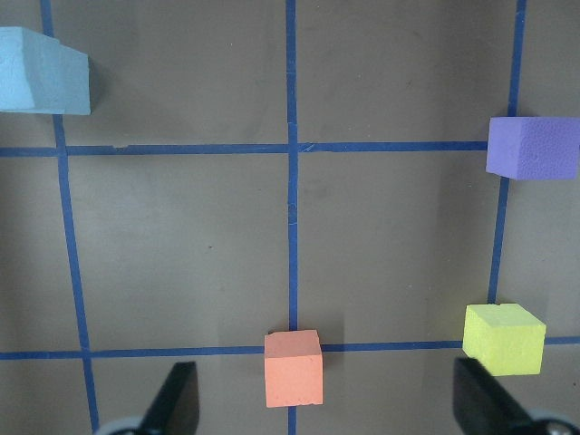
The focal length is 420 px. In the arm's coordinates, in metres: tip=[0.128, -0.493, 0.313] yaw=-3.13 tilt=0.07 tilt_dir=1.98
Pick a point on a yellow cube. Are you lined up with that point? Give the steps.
Yellow cube: at (504, 335)
Spot straight below the gripper: (295, 224)
Error right in the picture ≈ 0.218 m
Error up in the picture ≈ -0.117 m
Picture right, in the arm's axes = (cos(yaw), sin(yaw)) = (cos(-3.13), sin(-3.13)) = (-1.000, -0.012)
Picture up, in the arm's axes = (-sin(yaw), cos(yaw)) = (0.012, -1.000)
Move = error right · picture right + error up · picture up = 0.218 · (-1.000, -0.012) + (-0.117) · (0.012, -1.000) = (-0.219, 0.114) m
Goal = tip + move = (0.128, -0.493) + (-0.219, 0.114) = (-0.091, -0.379) m
Length of the move = √((-0.219)² + 0.114²) = 0.247 m
Lined up (within 0.02 m)? 0.247 ≥ 0.02, so no
